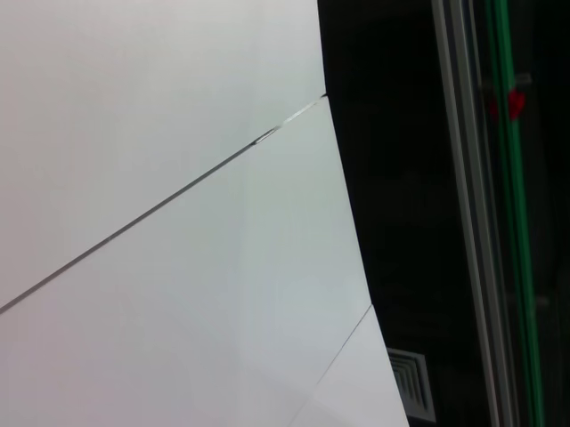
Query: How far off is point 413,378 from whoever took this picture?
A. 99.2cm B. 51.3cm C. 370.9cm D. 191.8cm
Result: C.
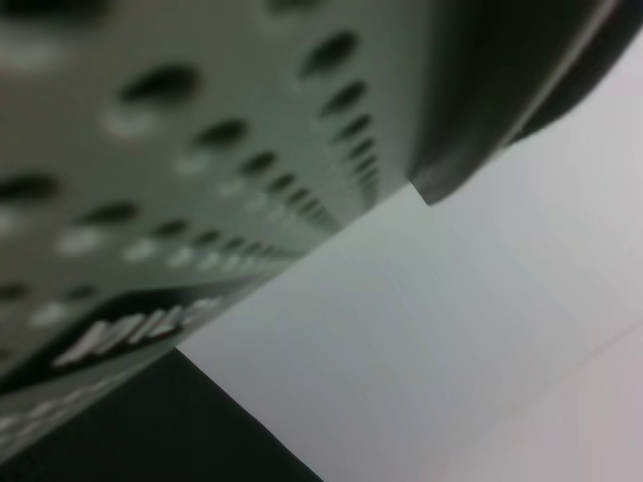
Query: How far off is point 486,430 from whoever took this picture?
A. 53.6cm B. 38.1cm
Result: A.
